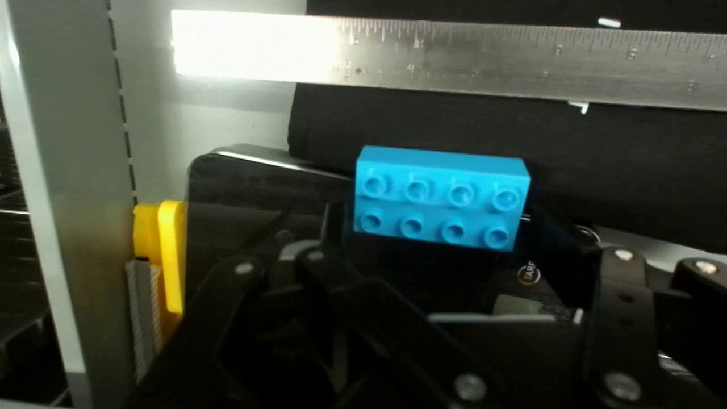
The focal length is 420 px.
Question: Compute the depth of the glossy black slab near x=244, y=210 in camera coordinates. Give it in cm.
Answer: approximately 19.9 cm

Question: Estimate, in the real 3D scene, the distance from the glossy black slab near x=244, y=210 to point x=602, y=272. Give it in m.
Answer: approximately 0.150 m

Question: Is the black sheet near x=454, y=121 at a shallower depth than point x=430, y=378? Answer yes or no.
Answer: no

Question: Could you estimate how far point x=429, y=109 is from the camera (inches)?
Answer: approximately 6.8 in

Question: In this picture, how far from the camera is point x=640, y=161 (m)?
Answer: approximately 0.172 m

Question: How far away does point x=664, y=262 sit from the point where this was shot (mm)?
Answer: approximately 185 mm

